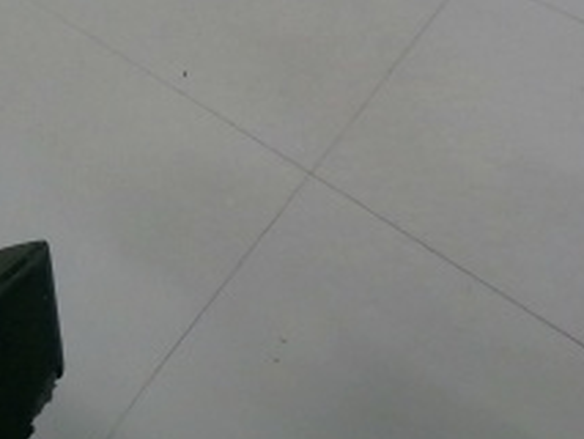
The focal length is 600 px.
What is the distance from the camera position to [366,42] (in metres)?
0.198

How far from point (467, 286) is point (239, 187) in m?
0.073

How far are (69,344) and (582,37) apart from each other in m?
0.184

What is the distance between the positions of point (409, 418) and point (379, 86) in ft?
0.333

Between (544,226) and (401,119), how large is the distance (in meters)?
0.053

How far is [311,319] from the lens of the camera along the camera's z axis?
0.548 feet

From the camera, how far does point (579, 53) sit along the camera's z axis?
18.9 cm

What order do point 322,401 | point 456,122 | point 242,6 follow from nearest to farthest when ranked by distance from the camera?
point 322,401
point 456,122
point 242,6

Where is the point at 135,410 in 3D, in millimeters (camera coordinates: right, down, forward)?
(-43, 53, 163)

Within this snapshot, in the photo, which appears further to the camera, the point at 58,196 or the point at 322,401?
the point at 58,196

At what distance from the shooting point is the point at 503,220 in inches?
6.75

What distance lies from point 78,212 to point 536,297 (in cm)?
13.8

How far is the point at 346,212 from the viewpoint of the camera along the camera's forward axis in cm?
17.7

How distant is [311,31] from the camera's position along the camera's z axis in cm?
20.2

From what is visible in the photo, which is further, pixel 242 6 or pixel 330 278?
pixel 242 6

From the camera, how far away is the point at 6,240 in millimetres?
185

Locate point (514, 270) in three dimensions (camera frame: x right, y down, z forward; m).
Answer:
(0.062, 0.014, 0.166)

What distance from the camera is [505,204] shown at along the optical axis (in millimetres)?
173

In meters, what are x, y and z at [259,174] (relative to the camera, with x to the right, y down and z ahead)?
(-0.010, -0.014, 0.184)

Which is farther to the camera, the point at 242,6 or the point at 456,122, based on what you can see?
the point at 242,6

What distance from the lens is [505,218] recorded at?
0.563 feet

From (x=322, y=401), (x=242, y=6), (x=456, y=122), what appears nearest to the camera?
(x=322, y=401)

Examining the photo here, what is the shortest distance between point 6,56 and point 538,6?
182 mm
